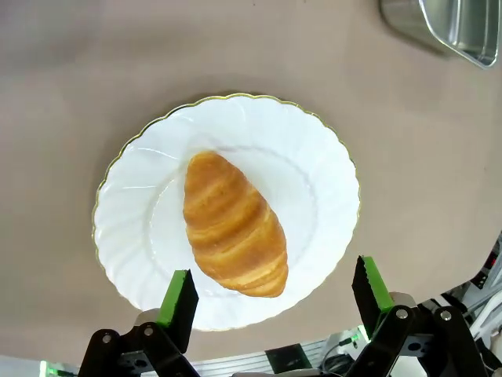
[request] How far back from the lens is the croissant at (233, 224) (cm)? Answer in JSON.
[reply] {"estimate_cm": 18.5}
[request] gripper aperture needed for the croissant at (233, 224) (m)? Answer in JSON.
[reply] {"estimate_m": 0.065}
